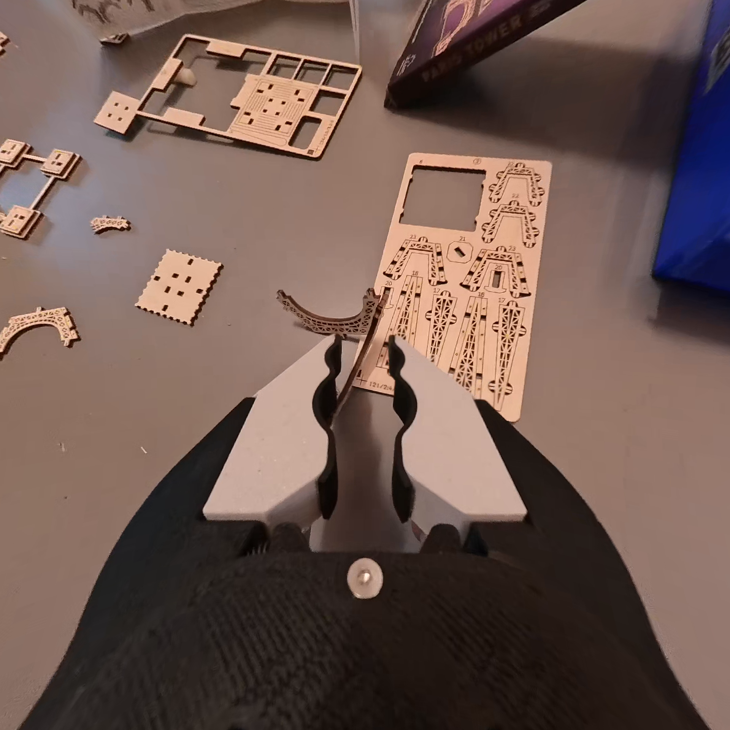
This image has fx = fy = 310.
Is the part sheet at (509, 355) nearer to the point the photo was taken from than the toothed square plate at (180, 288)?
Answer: Yes
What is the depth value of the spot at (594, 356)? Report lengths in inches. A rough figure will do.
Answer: 6 inches, roughly.
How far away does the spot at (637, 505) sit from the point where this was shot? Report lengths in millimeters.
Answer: That's 139 millimeters.
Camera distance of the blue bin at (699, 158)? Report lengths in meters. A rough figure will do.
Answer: Maybe 0.15 meters.
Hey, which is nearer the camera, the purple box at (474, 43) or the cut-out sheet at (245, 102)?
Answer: I'd say the purple box.
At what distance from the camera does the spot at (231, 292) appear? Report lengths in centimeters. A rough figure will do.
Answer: Close to 20 centimeters.
